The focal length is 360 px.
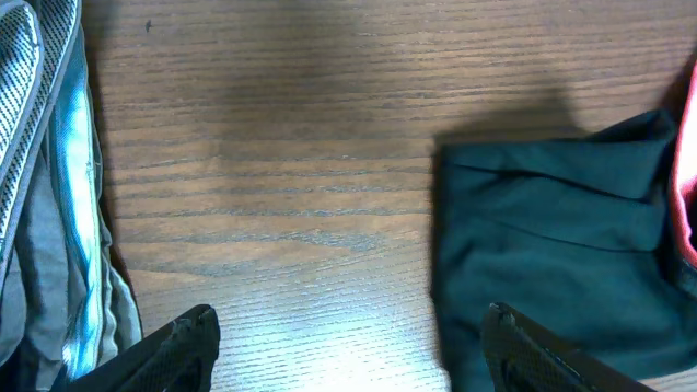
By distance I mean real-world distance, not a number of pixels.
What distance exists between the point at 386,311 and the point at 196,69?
0.188 meters

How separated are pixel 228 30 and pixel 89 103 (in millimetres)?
88

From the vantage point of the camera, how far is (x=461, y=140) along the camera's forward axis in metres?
0.233

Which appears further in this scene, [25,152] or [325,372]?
[325,372]

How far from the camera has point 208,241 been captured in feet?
0.691

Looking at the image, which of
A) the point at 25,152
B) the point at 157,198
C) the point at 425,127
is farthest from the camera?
the point at 425,127

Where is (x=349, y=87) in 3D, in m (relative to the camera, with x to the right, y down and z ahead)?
(0.001, -0.069, 0.226)

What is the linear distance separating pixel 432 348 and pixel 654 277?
16.7cm

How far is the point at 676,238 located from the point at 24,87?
0.381 meters

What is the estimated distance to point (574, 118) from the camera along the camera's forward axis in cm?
24.5

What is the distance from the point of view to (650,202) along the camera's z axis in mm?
239

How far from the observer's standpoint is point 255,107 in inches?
8.56

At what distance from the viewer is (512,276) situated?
0.231 meters

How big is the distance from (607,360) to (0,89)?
0.367 meters

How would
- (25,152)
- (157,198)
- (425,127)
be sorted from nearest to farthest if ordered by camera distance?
(25,152)
(157,198)
(425,127)

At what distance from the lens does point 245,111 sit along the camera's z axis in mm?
217

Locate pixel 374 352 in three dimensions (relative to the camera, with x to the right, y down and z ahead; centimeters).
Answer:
(1.6, 9.7, 22.0)

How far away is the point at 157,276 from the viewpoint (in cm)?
20.6

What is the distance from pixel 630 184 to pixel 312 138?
0.214 m

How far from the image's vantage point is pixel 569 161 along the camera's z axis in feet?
0.755

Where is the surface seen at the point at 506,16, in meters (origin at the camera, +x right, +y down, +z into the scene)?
(0.108, -0.123, 0.242)

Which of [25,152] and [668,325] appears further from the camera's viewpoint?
[668,325]

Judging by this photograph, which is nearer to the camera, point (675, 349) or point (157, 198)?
point (157, 198)
